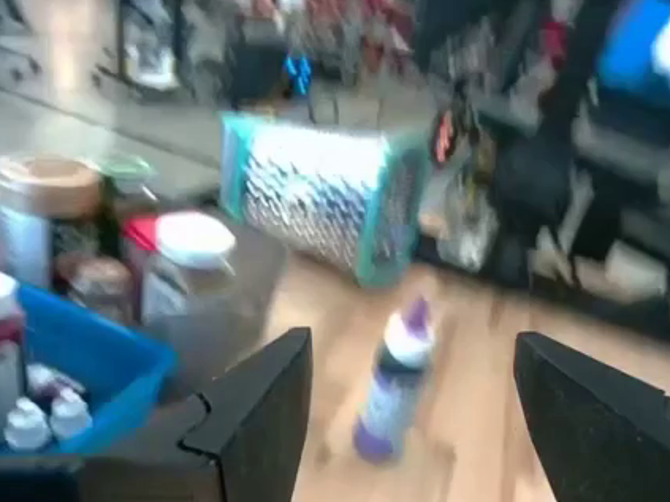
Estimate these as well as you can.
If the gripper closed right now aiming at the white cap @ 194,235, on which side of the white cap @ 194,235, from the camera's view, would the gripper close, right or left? right
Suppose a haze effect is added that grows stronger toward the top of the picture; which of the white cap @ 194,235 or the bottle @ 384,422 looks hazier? the white cap
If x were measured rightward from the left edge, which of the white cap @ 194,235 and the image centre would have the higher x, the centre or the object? the centre
